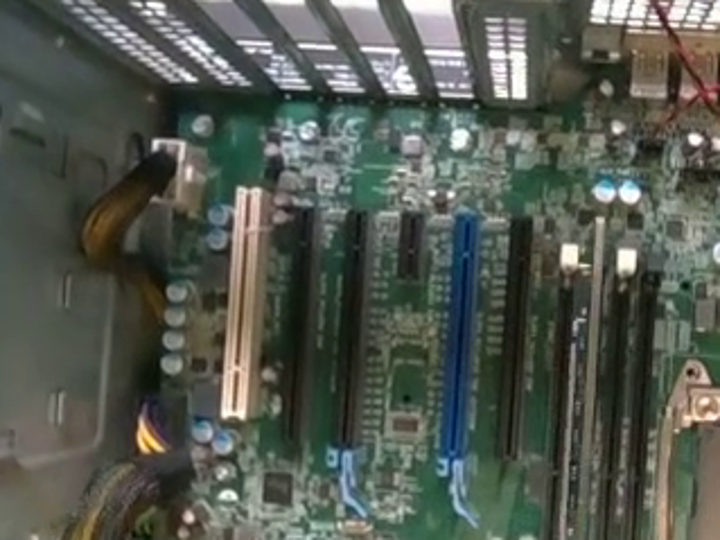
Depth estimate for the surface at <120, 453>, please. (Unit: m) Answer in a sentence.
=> It's 0.340 m away.
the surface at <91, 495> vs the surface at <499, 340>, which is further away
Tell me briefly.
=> Farther: the surface at <499, 340>
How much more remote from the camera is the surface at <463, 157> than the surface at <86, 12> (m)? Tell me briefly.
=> Roughly 0.065 m.
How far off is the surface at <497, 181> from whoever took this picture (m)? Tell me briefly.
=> About 0.340 m from the camera.
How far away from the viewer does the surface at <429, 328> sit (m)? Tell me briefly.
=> Roughly 0.340 m.
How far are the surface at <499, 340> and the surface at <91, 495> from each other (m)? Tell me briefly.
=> About 0.150 m.
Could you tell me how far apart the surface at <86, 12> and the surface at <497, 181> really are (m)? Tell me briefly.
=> About 0.151 m.
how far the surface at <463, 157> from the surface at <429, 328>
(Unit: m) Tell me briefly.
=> Just about 0.067 m.
